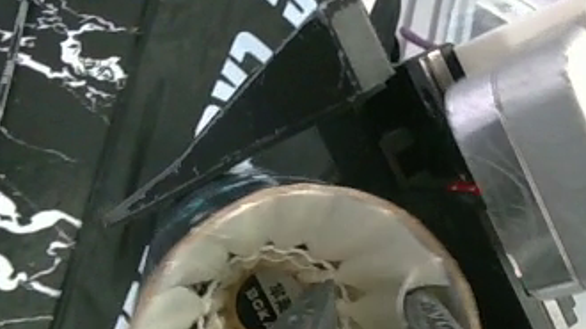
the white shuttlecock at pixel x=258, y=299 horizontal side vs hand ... Left.
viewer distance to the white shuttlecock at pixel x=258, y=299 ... 12.8 cm.
